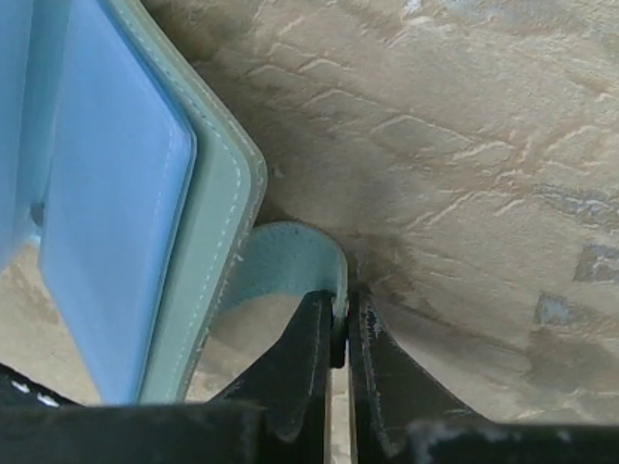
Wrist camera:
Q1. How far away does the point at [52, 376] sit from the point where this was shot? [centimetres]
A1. 22.8cm from the camera.

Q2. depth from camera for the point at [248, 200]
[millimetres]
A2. Looks like 96mm.

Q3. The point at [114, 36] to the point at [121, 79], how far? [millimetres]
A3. 9mm

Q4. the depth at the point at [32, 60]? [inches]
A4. Maybe 5.5in.

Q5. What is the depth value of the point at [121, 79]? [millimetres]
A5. I'd estimate 117mm.

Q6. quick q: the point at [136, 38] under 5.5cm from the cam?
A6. No

